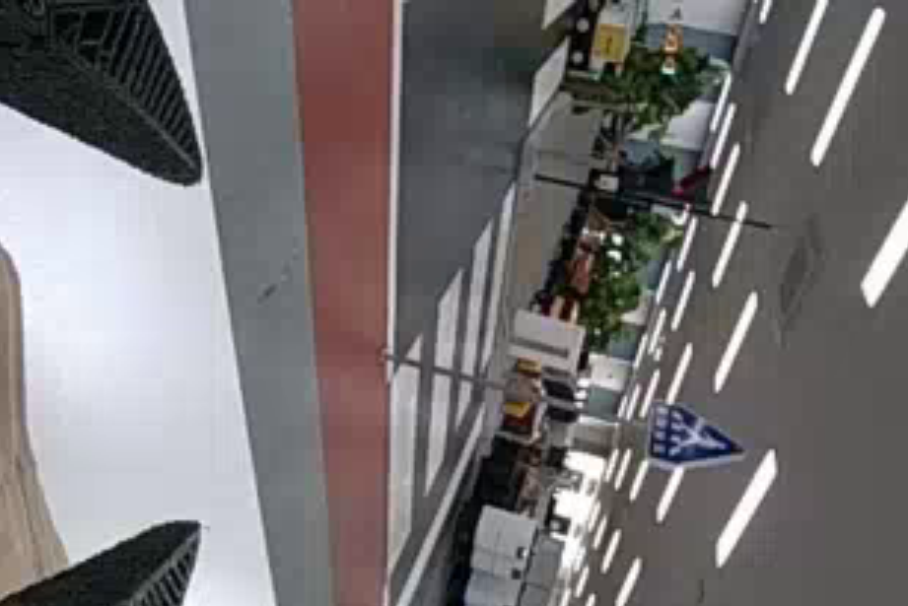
From the image, the width of the blue sign is estimated at 0.42 m.
The depth of the blue sign is 3.25 m.
